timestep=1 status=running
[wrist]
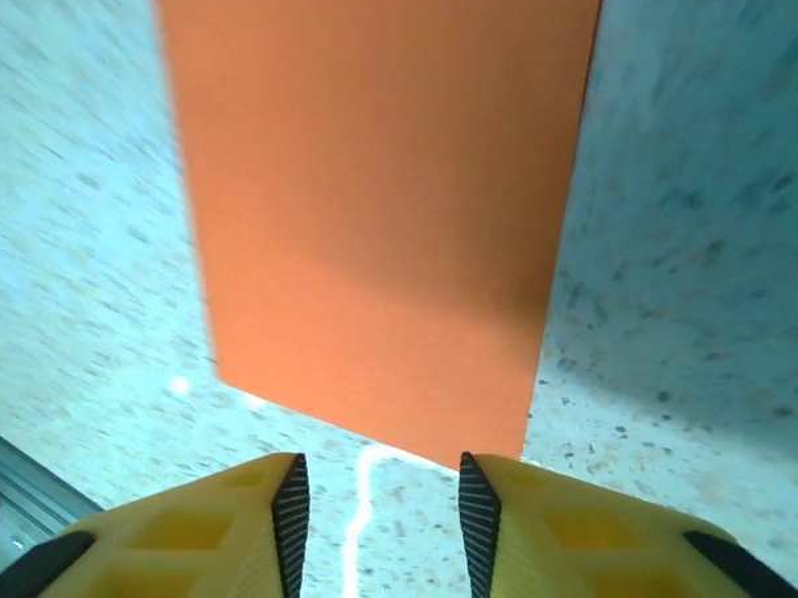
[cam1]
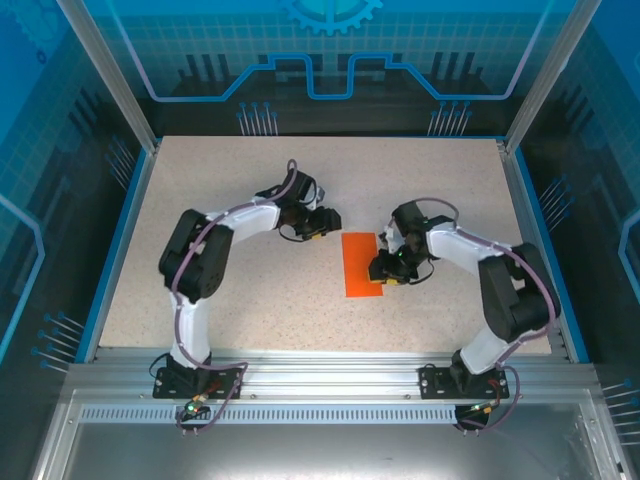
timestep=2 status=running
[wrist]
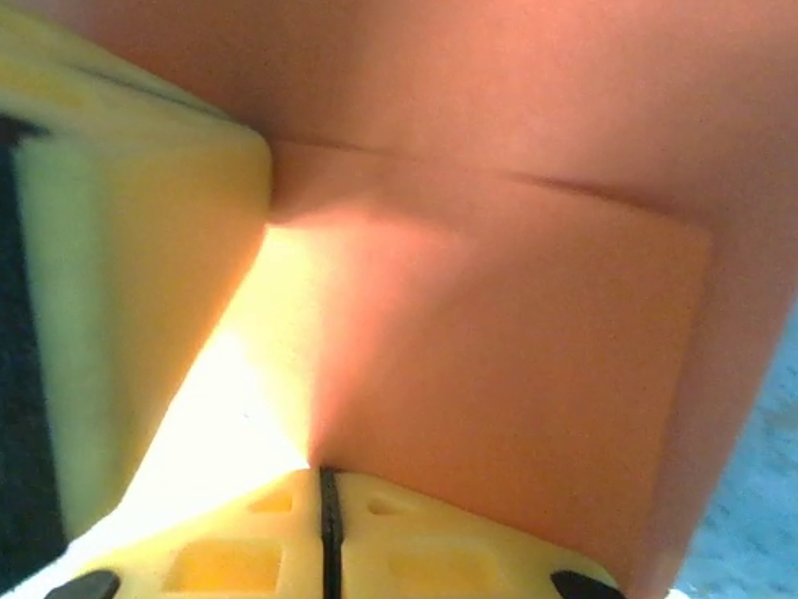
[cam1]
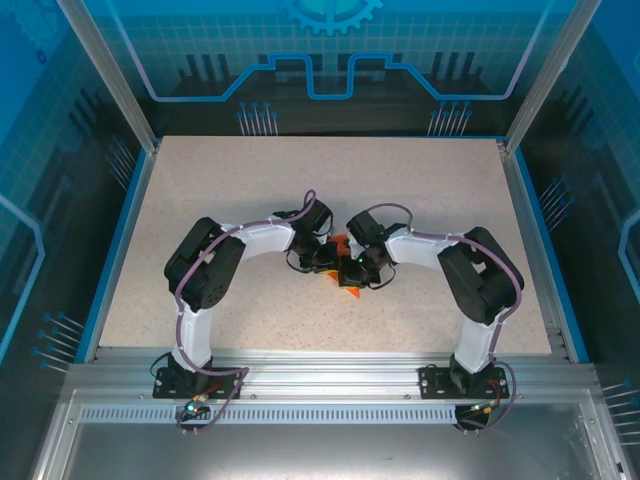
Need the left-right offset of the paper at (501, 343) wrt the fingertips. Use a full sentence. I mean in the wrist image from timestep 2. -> The off-center distance of the paper at (501, 343) from the gripper centerline is 1.8 cm right.
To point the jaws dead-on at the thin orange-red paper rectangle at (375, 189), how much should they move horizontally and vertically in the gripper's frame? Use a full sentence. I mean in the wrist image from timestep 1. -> For the TCP to aim directly at the thin orange-red paper rectangle at (375, 189), the required in-plane correction is 0.2 cm left and 4.2 cm up.
